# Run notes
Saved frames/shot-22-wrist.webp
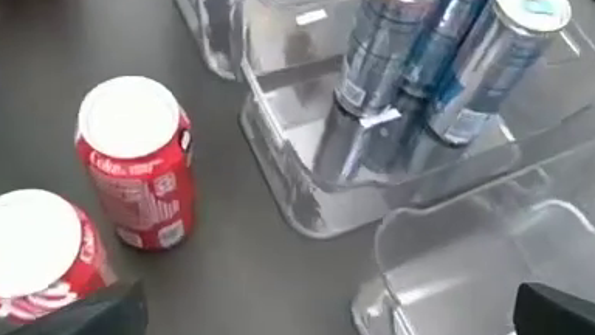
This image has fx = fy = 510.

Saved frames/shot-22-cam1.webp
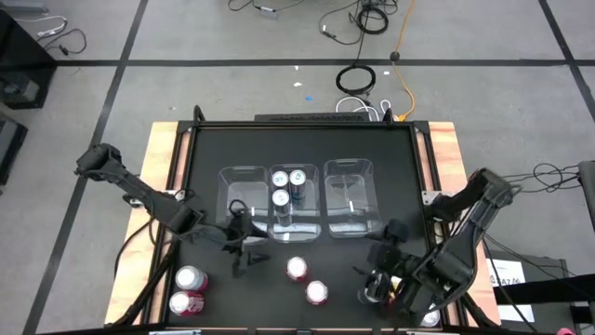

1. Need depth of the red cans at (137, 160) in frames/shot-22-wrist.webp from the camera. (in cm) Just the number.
27.7
